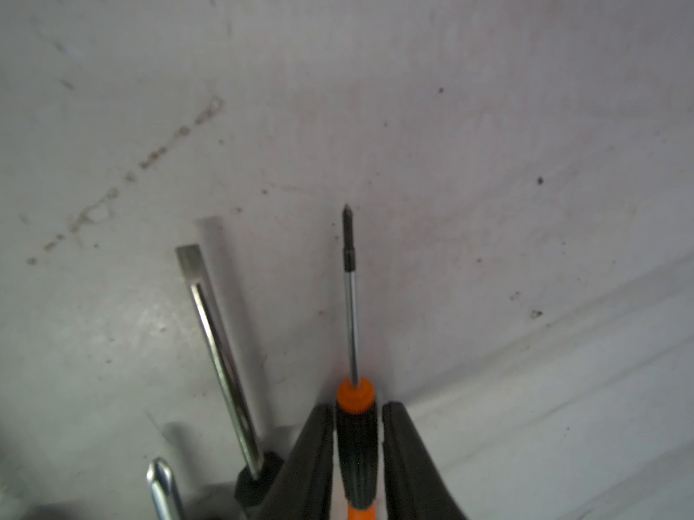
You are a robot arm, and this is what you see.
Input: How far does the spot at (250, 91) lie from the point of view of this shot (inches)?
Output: I'd estimate 2.4 inches.
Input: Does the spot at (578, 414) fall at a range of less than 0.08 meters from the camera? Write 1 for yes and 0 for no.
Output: 0
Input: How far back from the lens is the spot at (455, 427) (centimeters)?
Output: Roughly 10.9 centimeters.
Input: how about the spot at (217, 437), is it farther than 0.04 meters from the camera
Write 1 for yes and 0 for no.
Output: 1
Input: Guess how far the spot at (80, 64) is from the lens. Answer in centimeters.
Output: About 5.5 centimeters from the camera.
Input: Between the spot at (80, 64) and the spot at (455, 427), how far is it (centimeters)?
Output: roughly 14.0 centimeters
